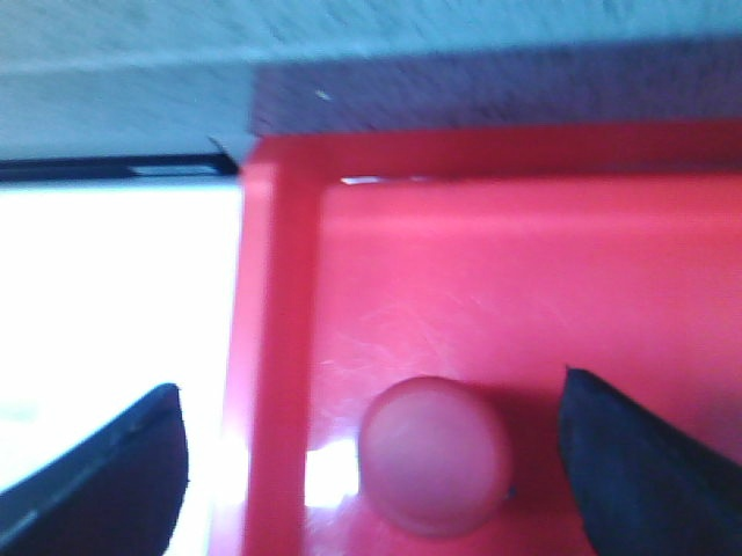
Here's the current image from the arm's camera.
The fingertips would draw level with the glossy red plastic tray at column 277, row 349 after a forward move of 0.088m.
To line up with the glossy red plastic tray at column 277, row 349, the gripper must shift left.
